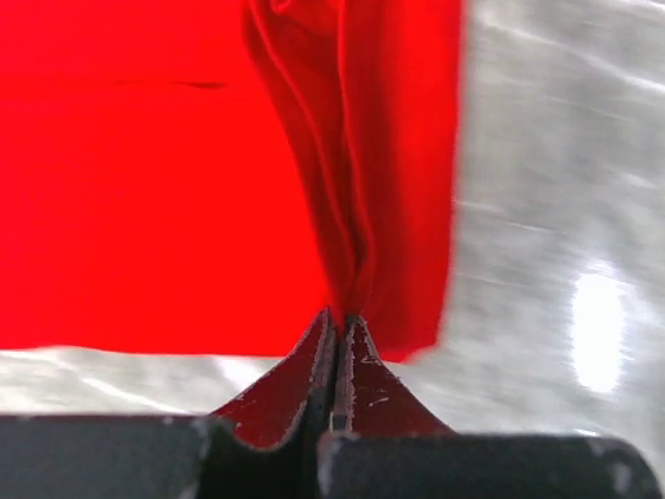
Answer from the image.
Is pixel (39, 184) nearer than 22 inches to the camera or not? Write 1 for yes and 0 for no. 1
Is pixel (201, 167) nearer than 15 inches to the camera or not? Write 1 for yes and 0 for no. 1
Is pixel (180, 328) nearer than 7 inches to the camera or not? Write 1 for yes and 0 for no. 0
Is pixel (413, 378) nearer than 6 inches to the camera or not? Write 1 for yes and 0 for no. 0
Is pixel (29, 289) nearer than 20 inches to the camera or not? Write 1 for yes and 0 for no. 1
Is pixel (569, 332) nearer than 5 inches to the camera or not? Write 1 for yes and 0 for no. 0
